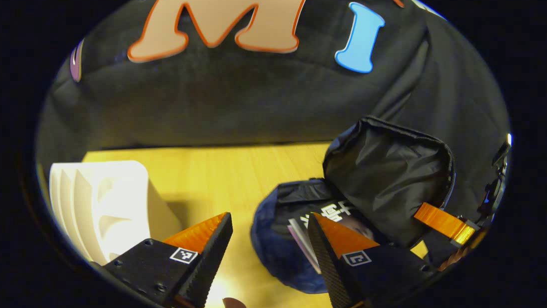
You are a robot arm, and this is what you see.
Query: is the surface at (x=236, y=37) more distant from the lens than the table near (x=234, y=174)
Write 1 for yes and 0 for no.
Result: 0
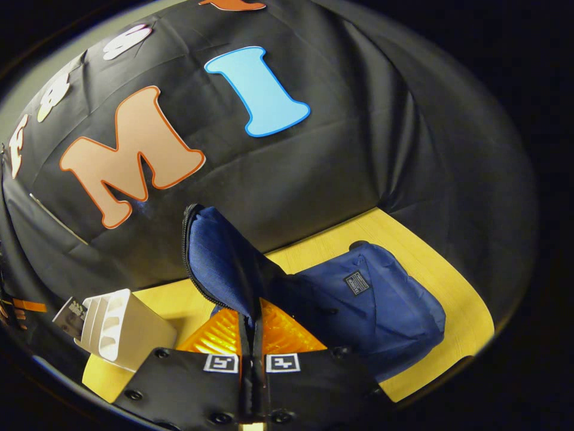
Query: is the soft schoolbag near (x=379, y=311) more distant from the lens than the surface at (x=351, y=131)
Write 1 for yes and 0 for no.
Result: 0
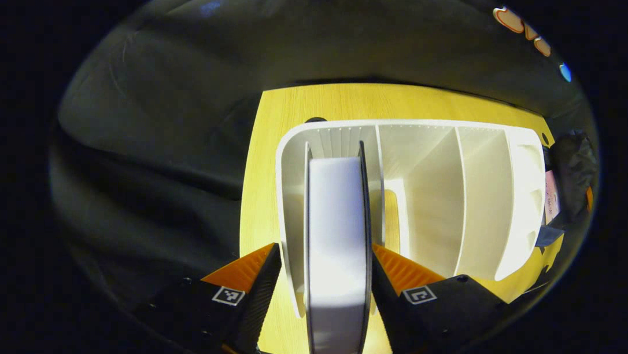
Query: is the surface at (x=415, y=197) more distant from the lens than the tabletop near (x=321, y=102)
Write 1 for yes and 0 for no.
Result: 0
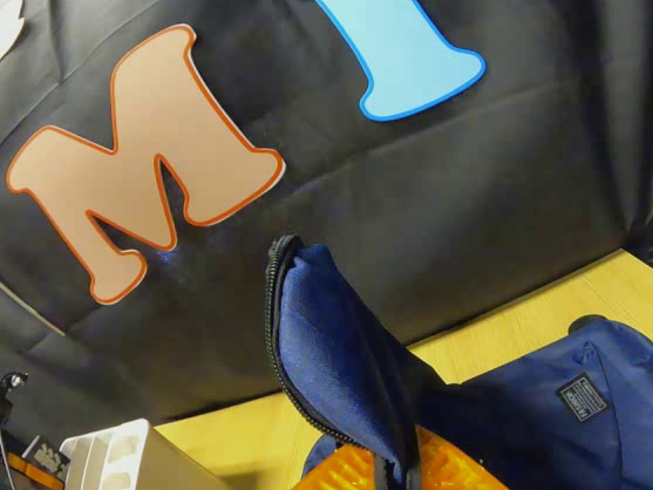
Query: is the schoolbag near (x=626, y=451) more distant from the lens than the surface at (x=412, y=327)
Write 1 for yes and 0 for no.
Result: 0
